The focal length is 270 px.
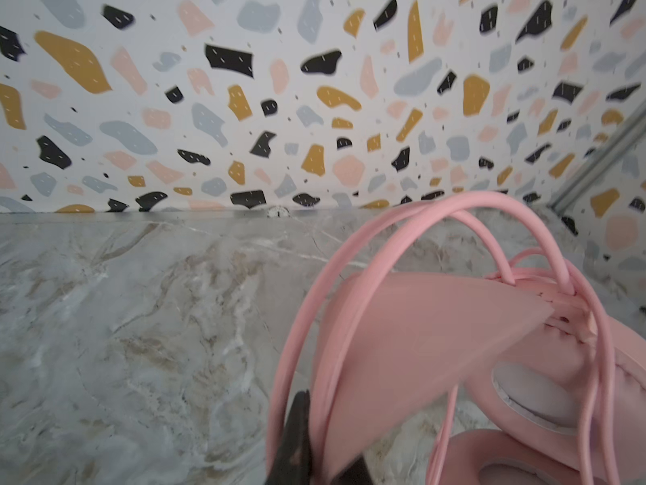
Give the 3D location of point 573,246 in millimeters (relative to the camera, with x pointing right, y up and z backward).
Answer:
(479, -8, -518)

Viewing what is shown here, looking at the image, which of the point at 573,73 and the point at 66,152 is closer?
the point at 66,152

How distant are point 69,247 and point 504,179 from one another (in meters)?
0.73

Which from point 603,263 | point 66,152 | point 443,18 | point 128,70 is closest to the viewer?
point 128,70

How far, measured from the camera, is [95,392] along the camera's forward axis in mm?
270

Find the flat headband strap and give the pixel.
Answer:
(424, 336)

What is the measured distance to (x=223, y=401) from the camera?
280mm

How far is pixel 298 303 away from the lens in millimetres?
363

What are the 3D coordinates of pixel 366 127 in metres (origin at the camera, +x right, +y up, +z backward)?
(0.066, 0.160, -0.417)

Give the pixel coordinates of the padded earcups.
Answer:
(570, 378)

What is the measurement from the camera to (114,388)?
0.28 metres

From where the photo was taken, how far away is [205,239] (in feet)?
1.33

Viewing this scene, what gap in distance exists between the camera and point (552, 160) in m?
0.53

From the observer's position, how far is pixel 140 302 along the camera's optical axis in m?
0.33

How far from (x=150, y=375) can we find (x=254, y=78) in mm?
342

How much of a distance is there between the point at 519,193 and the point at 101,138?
73.9 centimetres

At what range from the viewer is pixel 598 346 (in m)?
0.12

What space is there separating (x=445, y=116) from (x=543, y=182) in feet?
1.03

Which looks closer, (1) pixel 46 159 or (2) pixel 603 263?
(1) pixel 46 159
